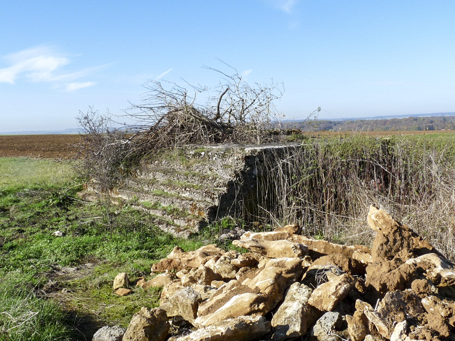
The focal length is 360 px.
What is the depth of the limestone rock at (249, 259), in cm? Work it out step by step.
Endpoints: (230, 261), (263, 258)
Physical size ≈ 37.4 cm
Size in the image = √((263 - 230)² + (261 - 258)²) = 33 px
Depth = focal length · physical size / size in the image = 360 · 37.4 / 33 = 408.0 cm
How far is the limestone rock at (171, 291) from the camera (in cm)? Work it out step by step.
Endpoints: (159, 301), (181, 282)
Physical size ≈ 32.3 cm
Size in the image = √((181 - 159)² + (301 - 282)²) = 29 px
Depth = focal length · physical size / size in the image = 360 · 32.3 / 29 = 401.0 cm
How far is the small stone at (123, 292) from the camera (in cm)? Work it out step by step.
Endpoints: (115, 291), (131, 291)
Physical size ≈ 20.1 cm
Size in the image = 131 - 115 = 16 px
Depth = focal length · physical size / size in the image = 360 · 20.1 / 16 = 452.3 cm
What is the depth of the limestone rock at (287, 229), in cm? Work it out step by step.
Endpoints: (274, 229), (301, 233)
Physical size ≈ 36.6 cm
Size in the image = √((301 - 274)² + (233 - 229)²) = 27 px
Depth = focal length · physical size / size in the image = 360 · 36.6 / 27 = 488.0 cm
